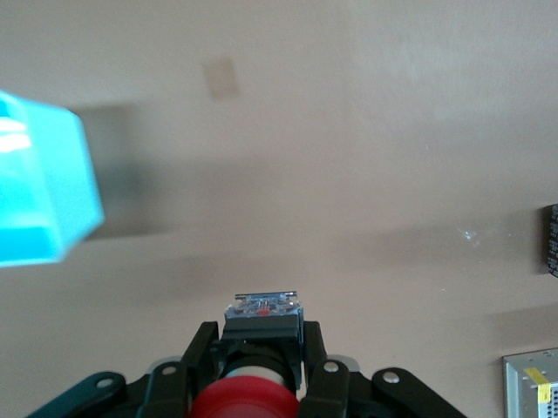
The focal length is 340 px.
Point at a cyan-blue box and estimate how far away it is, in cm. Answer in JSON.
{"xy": [44, 200], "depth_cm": 21.9}
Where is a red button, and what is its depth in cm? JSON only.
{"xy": [242, 403], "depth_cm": 10.7}
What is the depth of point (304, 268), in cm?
30.0
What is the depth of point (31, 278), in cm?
30.3
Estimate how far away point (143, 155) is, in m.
0.275
